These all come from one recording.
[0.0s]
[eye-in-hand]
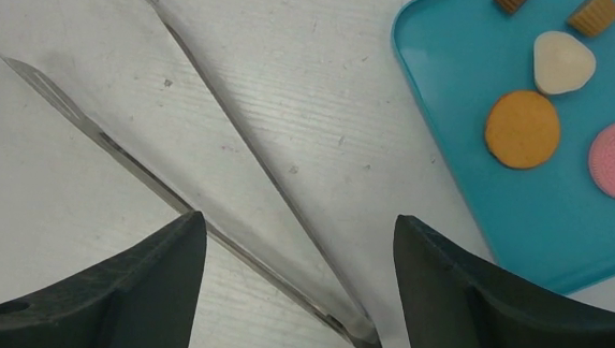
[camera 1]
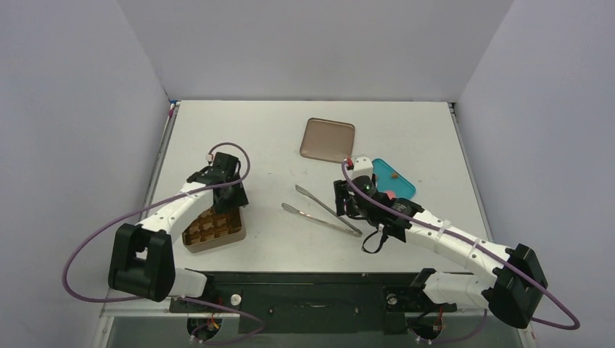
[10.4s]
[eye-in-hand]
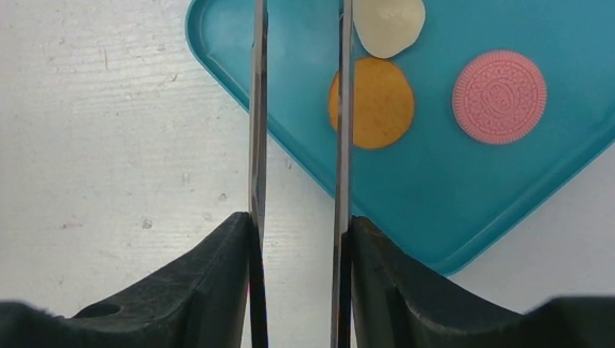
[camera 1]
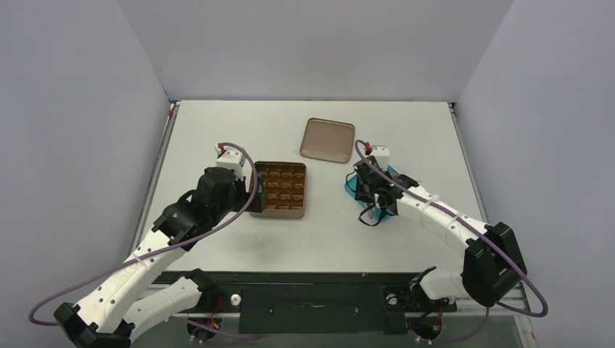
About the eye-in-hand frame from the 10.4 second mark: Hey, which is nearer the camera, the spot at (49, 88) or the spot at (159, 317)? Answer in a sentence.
The closer one is the spot at (159, 317).

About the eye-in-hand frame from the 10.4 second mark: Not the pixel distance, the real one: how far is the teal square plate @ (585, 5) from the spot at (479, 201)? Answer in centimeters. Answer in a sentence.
The distance is about 10.7 cm.

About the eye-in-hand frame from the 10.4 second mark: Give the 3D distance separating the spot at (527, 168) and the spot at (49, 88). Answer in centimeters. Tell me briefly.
Approximately 24.6 cm.

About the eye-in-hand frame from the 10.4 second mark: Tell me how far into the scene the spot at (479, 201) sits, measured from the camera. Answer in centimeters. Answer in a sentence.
The depth is 23.8 cm.

